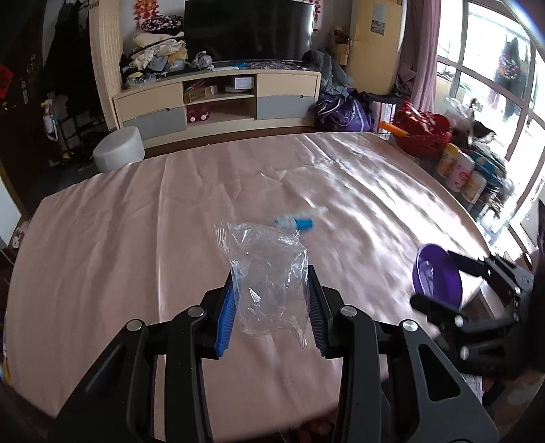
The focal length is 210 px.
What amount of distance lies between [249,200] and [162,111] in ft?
4.166

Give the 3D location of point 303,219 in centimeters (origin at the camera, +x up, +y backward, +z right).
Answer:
(-0.1, -29.1, 4.3)

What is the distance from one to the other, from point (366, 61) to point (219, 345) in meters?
2.074

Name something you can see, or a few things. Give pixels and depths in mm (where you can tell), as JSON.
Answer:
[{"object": "pink tablecloth", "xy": [136, 238], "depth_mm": 265}, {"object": "crumpled clear plastic bag", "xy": [268, 272]}]

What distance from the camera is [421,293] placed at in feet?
0.417

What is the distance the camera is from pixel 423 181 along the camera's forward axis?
1.342 feet

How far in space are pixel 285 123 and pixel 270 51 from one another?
0.701 m

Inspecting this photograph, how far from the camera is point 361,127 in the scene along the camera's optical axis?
4.726ft

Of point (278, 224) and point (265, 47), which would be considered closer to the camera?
point (278, 224)

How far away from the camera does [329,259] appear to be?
263 mm

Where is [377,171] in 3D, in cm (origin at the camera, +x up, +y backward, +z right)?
(10.8, -42.1, 23.4)

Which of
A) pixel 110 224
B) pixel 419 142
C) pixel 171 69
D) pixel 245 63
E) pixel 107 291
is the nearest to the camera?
pixel 107 291

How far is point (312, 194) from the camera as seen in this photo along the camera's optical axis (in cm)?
35.2

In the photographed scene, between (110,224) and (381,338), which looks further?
(110,224)

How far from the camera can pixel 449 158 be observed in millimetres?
410

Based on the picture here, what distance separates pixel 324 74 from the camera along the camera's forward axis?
1.351 meters

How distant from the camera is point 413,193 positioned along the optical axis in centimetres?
37.5

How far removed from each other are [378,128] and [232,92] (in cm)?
121.1
